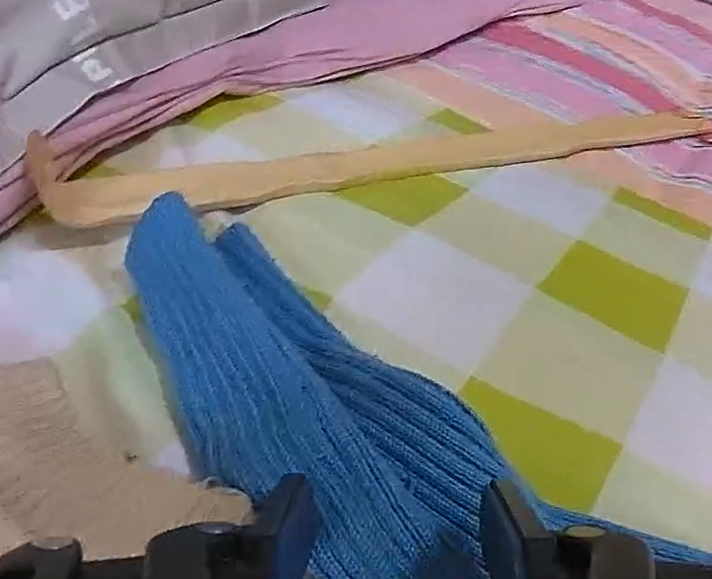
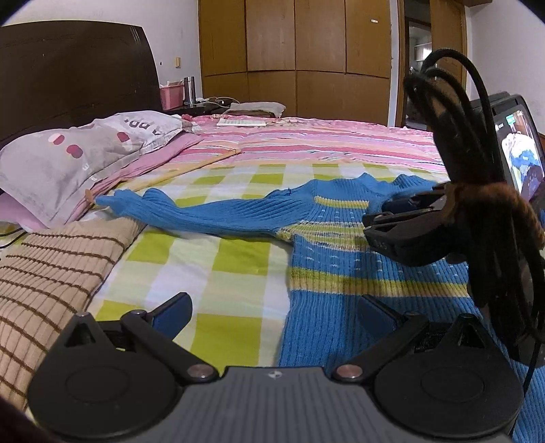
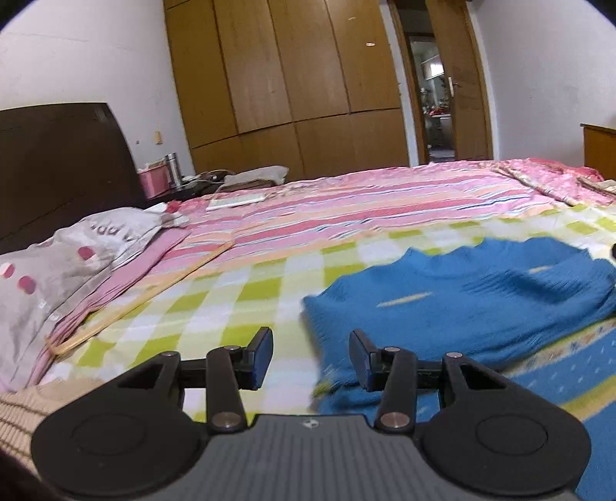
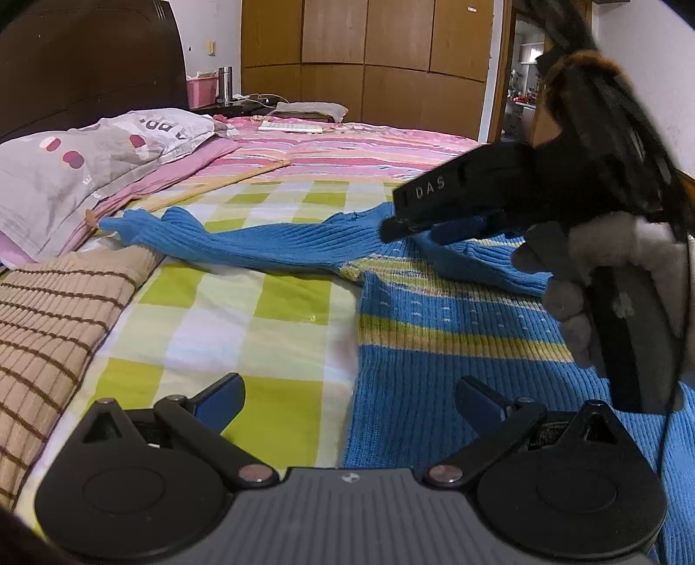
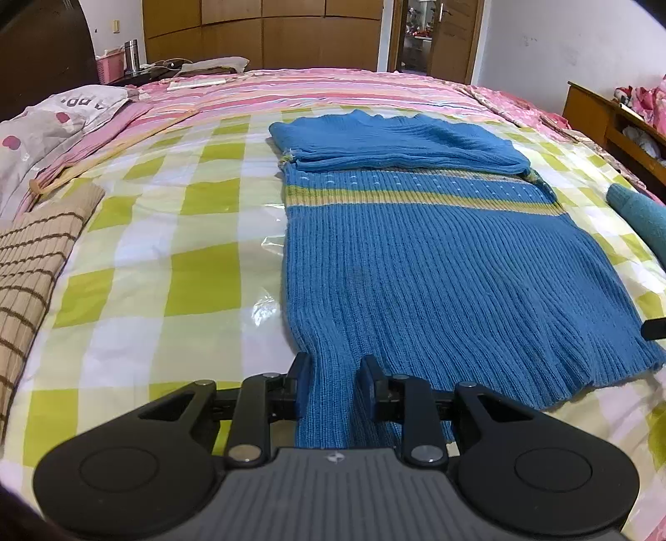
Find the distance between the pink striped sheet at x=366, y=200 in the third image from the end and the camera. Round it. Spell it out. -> Sixty-nine centimetres
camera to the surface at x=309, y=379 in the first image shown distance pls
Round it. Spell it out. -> Eighteen centimetres
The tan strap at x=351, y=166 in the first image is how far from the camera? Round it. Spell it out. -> Thirty-three centimetres
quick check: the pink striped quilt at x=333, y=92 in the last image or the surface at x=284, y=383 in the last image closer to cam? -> The surface at x=284, y=383 in the last image
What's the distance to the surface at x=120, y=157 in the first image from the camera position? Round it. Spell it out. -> Thirty-one centimetres
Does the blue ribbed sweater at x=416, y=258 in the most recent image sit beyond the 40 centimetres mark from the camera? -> No
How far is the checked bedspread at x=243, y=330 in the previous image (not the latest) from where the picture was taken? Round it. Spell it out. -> Twenty-two centimetres
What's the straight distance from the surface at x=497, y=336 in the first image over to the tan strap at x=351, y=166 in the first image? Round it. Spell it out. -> Twelve centimetres
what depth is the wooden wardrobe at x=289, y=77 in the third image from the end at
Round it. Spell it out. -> One hundred seventy-five centimetres
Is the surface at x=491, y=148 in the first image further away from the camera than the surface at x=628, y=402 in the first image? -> Yes
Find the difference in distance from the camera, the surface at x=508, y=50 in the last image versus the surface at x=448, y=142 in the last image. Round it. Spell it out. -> One hundred forty-nine centimetres
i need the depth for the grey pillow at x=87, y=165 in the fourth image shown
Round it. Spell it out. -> Thirty-three centimetres
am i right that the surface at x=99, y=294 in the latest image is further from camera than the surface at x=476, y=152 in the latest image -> No
